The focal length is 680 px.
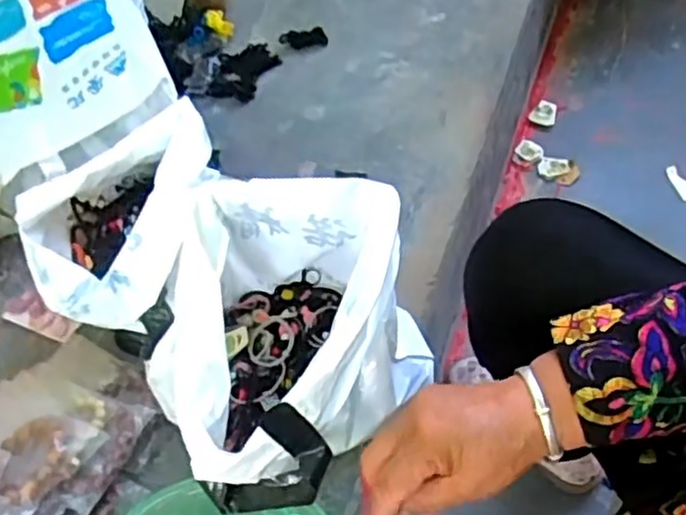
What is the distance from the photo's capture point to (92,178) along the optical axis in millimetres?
786

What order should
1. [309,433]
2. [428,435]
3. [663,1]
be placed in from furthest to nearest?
1. [663,1]
2. [309,433]
3. [428,435]

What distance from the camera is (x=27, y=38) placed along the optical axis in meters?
0.990

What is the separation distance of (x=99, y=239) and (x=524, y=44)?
700 mm

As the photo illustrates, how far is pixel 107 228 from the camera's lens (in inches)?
33.08

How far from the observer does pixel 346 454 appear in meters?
0.703

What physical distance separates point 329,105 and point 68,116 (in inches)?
12.86

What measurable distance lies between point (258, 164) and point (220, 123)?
10.9cm

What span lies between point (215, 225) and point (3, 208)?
0.391m

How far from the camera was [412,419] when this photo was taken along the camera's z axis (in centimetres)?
38.7

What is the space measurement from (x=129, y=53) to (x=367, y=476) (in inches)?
26.70

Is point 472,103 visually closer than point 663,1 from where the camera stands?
Yes

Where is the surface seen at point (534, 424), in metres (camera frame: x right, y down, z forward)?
(0.111, 0.096, 0.376)

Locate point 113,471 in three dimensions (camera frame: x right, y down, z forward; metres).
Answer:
(-0.220, 0.212, 0.704)

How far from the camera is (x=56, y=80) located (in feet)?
3.108

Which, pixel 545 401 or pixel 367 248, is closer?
pixel 545 401

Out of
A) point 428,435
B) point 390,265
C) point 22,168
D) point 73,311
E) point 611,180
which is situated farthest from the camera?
point 611,180

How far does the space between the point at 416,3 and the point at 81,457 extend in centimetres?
83.4

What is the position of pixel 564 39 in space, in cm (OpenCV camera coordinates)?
(44.1, -42.8, 135.1)

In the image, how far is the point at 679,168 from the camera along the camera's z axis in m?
1.080

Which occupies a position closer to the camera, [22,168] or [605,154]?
[22,168]

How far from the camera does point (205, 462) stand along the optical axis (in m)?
0.560

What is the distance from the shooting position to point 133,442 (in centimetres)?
71.4
